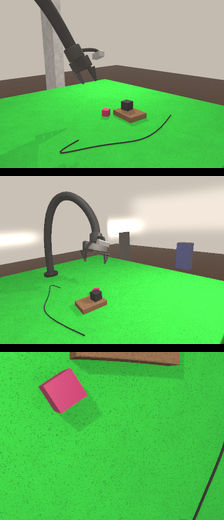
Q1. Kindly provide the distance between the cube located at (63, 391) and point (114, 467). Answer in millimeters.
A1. About 99 millimeters

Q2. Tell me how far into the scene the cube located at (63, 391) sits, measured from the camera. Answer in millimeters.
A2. About 197 millimeters

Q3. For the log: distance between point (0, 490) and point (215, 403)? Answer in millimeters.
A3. About 263 millimeters

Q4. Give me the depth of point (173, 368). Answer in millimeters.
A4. About 269 millimeters

